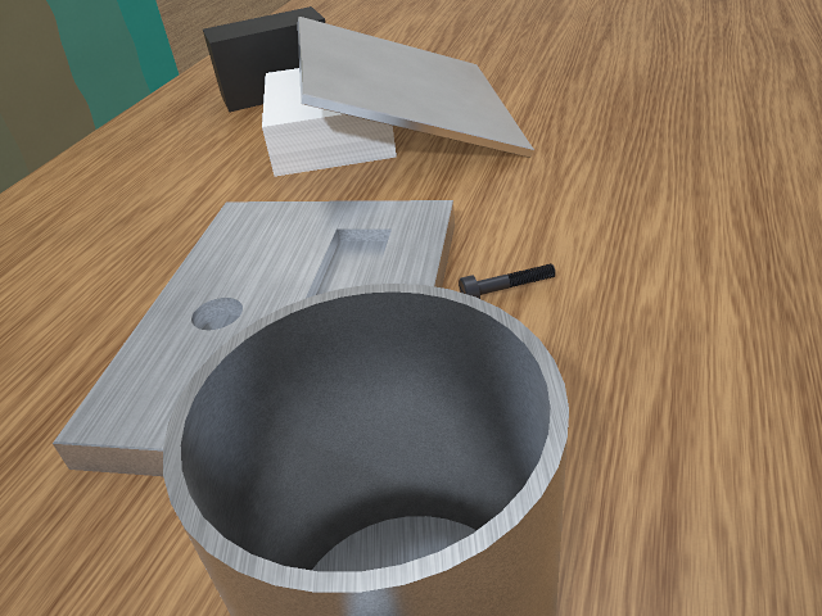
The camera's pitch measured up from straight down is 52°.
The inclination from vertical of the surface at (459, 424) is 0°.
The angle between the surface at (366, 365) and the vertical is 0°.
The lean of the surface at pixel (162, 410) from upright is 90°.
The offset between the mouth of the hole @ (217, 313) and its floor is 0.9 centimeters.
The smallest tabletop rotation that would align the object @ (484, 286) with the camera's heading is 80°.
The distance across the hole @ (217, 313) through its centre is 2.0 centimeters.
